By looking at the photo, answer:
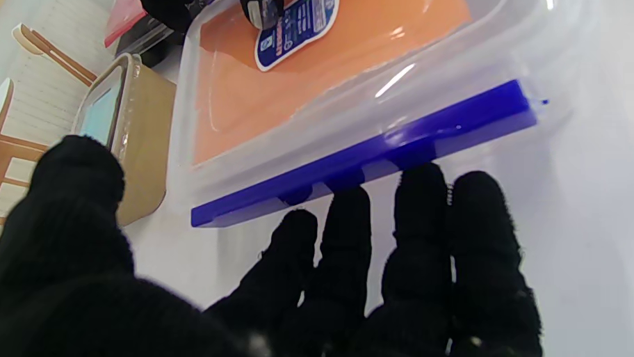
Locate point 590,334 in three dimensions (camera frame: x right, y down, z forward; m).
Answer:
(0.097, 0.055, 0.145)

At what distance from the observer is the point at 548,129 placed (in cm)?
17.2

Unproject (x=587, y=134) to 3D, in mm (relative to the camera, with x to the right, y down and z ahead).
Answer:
(110, -18, 162)

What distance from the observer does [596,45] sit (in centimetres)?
16.9

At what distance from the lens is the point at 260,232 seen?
26.8 centimetres

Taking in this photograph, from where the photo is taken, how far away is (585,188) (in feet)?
0.517

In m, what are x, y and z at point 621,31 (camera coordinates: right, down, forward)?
(0.128, -0.062, 0.164)

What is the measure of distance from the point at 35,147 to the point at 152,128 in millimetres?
275

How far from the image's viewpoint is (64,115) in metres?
0.564

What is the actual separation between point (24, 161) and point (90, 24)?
27.9cm

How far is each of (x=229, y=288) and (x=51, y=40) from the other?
55.5cm

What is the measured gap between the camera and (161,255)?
1.123 feet

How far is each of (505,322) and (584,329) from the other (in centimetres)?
8.1

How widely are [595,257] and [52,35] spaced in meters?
0.725

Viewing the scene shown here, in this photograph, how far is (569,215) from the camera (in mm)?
159

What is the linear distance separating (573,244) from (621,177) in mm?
31

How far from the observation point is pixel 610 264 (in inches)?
5.78

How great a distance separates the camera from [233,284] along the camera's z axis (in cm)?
26.8
